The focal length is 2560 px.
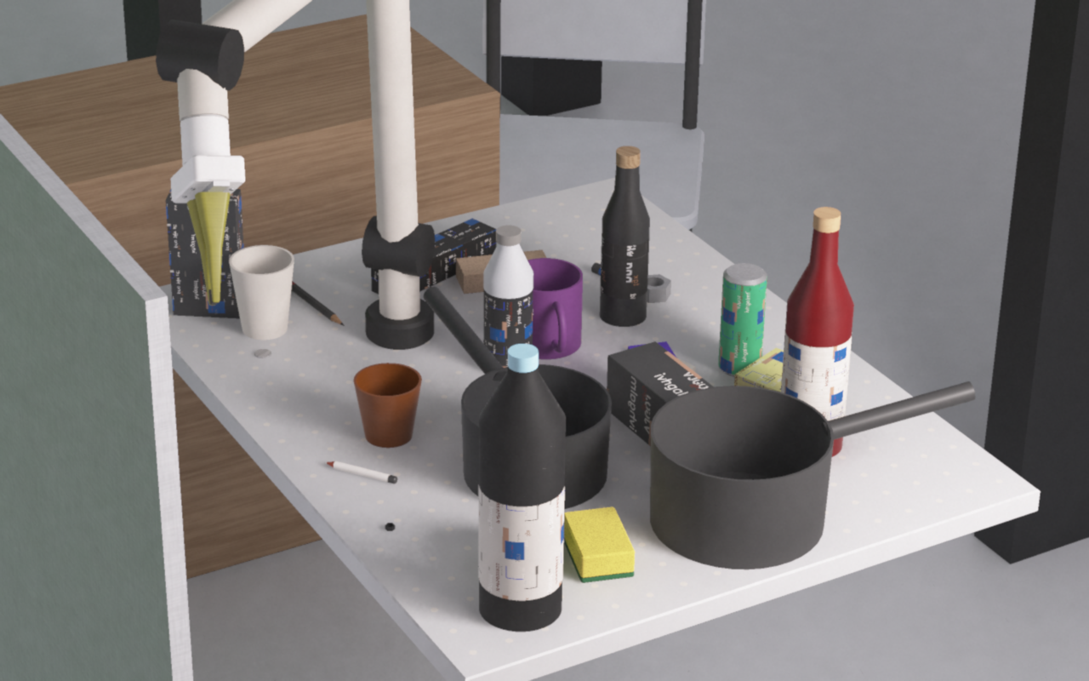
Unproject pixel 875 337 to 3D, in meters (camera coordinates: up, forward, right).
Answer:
(0.006, 5.145, 0.667)

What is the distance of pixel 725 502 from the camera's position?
2721 millimetres

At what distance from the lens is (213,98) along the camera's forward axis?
2655 mm

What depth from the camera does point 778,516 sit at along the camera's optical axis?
2735mm

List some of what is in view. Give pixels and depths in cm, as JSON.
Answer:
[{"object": "bottle", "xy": [624, 246], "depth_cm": 317.3}]

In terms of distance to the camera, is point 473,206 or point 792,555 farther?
point 473,206

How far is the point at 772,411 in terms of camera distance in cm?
287.9

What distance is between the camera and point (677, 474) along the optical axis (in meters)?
2.737

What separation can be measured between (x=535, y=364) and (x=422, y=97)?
174.8 centimetres

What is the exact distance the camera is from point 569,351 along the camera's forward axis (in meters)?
3.163

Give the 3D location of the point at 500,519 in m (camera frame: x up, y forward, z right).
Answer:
(-0.182, 2.595, -0.045)

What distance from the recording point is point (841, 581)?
4394 mm

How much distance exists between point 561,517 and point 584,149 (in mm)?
2264

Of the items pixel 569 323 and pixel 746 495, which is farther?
pixel 569 323

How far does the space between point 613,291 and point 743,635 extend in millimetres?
1208

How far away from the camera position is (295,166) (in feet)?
13.496

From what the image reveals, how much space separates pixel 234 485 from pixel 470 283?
3.833 ft

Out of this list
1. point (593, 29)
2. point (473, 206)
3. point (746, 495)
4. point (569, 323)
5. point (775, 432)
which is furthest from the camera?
point (593, 29)
